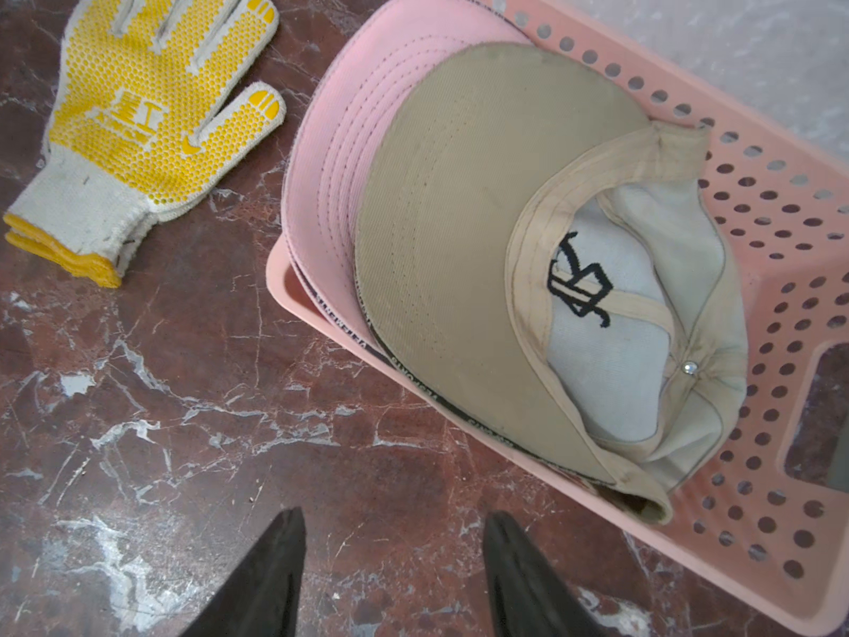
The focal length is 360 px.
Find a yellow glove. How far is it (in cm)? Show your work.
Position in the image: (139, 144)
Edge pixels: (56, 100), (239, 160)
Size in the image = sqrt((239 - 56)**2 + (160 - 100)**2) = 193 px
Actual size ~ 13.1 cm
Distance = focal length * actual size / size in the image = 360 * 13.1 / 193 = 24.4 cm
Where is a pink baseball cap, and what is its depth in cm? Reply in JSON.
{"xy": [415, 32], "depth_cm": 16.5}
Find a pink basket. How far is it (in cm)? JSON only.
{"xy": [772, 534], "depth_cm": 18.3}
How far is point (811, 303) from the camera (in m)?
0.231
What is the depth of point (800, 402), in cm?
20.9
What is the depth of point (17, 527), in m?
0.218
